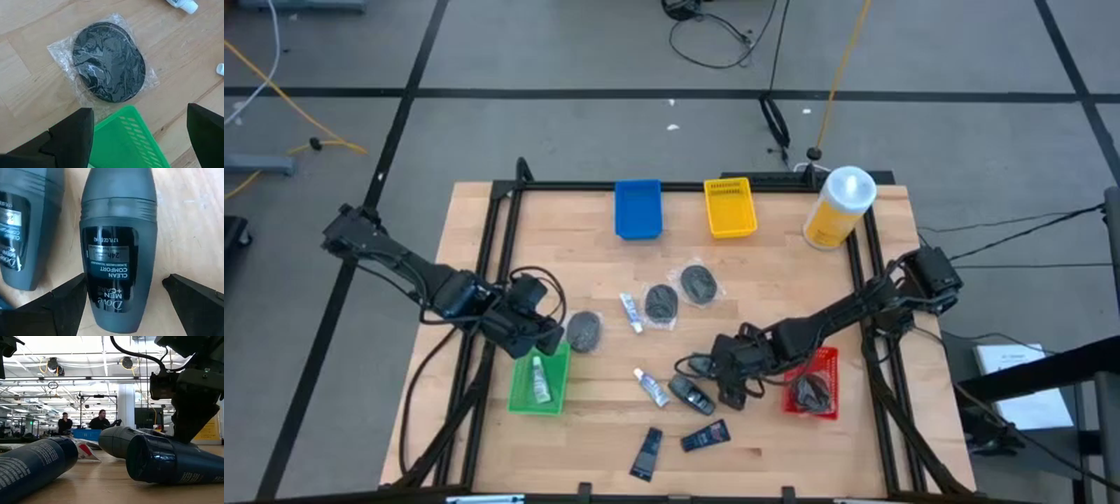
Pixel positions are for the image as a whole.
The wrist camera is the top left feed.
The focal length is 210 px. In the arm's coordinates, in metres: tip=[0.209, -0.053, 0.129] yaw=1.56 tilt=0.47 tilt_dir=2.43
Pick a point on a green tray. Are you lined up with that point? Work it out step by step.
Green tray: pixel (128, 140)
Going straight down, the gripper lands at: (92, 92)
Gap right in the picture ≈ 0.043 m
Gap up in the picture ≈ -0.059 m
Picture right, in the arm's axes = (cos(yaw), sin(yaw)) = (cos(1.56), sin(1.56)) = (0.011, 1.000)
Picture up, in the arm's axes = (-sin(yaw), cos(yaw)) = (-1.000, 0.011)
Move = gap right × picture right + gap up × picture up = 0.043 × (0.011, 1.000) + (-0.059) × (-1.000, 0.011) = (0.059, 0.042) m
New position = tip + move = (0.209, -0.053) + (0.059, 0.042) = (0.268, -0.011) m
Distance to move = √(0.059² + 0.042²) = 0.072 m
Lined up (within 0.02 m)? 0.072 ≥ 0.02, so no
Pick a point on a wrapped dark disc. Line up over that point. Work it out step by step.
Wrapped dark disc: pixel (109, 61)
Going straight down, the gripper lands at: (92, 92)
Gap right in the picture ≈ 0.020 m
Gap up in the picture ≈ 0.036 m
Picture right, in the arm's axes = (cos(yaw), sin(yaw)) = (cos(1.56), sin(1.56)) = (0.011, 1.000)
Picture up, in the arm's axes = (-sin(yaw), cos(yaw)) = (-1.000, 0.011)
Move = gap right × picture right + gap up × picture up = 0.020 × (0.011, 1.000) + 0.036 × (-1.000, 0.011) = (-0.036, 0.020) m
New position = tip + move = (0.209, -0.053) + (-0.036, 0.020) = (0.173, -0.033) m
Distance to move = √((-0.036)² + 0.020²) = 0.041 m
Lined up to begin with (within 0.02 m)? 0.041 ≥ 0.02, so no
